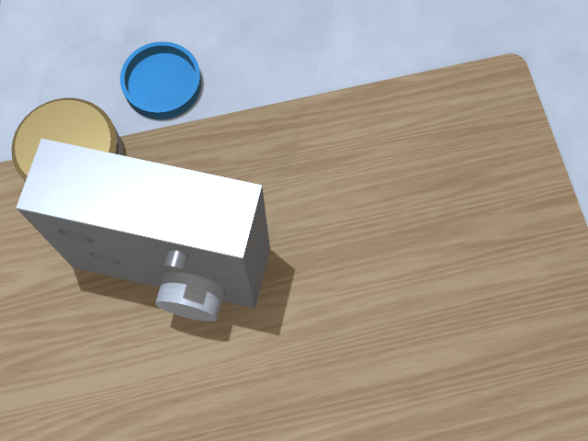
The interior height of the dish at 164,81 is 12mm.
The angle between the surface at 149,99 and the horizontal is 0 deg.
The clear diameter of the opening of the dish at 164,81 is 61mm.
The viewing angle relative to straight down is 19 deg.
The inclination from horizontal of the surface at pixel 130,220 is 0 deg.
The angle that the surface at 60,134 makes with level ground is 0 deg.
